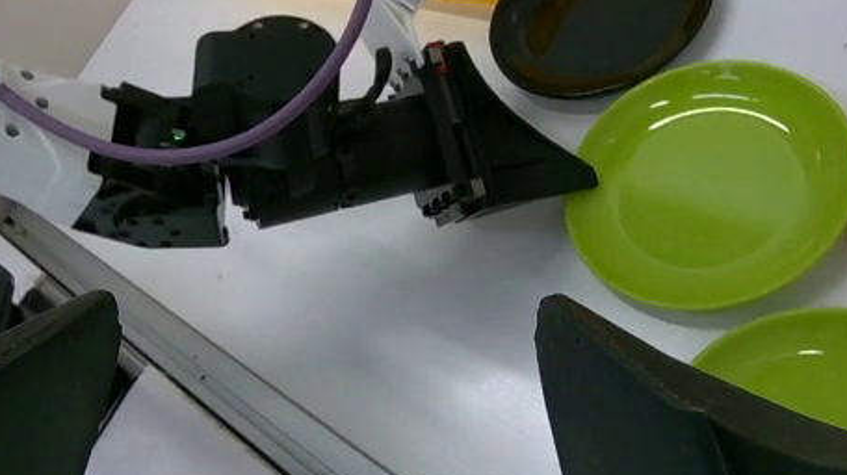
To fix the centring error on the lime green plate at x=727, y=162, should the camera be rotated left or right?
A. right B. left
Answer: A
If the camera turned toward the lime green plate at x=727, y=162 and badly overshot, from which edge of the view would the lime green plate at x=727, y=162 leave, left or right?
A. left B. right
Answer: A
